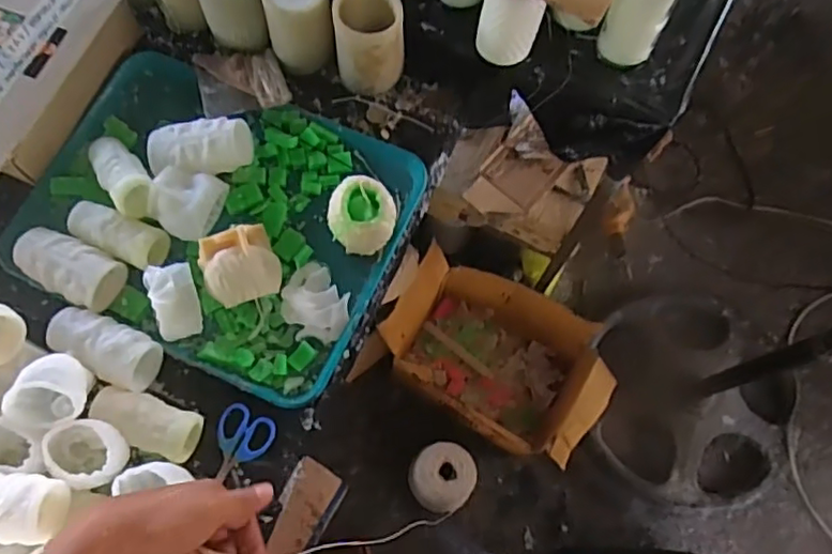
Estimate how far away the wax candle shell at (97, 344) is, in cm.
71.7
